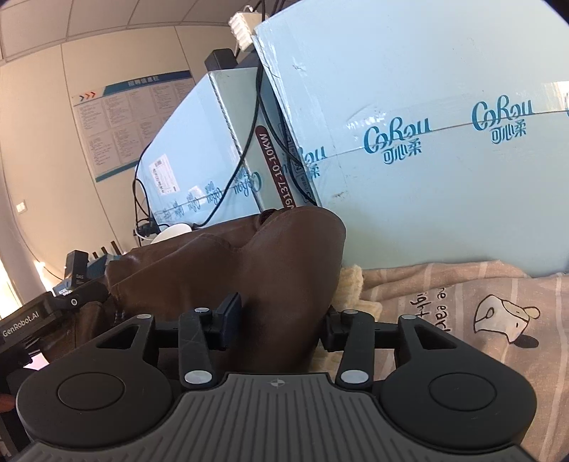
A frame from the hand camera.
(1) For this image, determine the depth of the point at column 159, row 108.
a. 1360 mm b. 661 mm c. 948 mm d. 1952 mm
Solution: d. 1952 mm
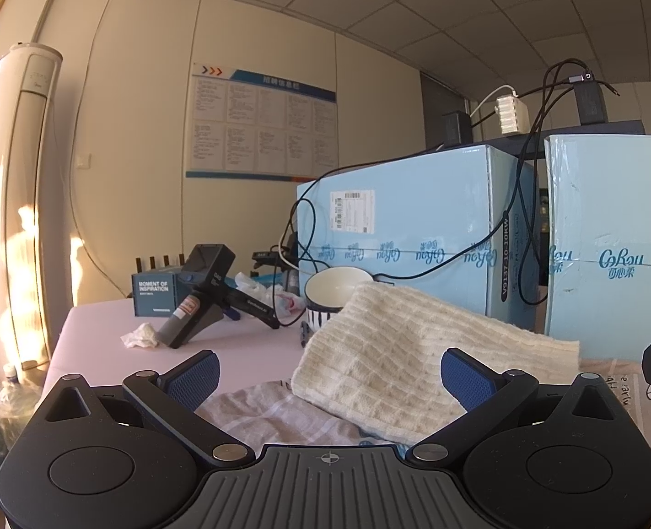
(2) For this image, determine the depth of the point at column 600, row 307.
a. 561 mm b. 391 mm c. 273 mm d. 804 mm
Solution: c. 273 mm
